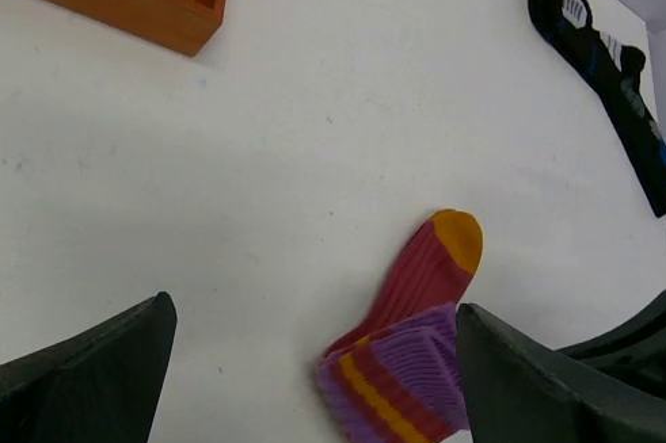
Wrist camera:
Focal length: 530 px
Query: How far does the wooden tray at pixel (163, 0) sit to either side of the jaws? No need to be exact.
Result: 9 centimetres to the left
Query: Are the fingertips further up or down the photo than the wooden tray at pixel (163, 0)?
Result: down
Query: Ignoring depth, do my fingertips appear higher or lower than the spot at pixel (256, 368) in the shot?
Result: higher
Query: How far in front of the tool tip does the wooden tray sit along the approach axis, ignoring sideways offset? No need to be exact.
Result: roughly 22 centimetres
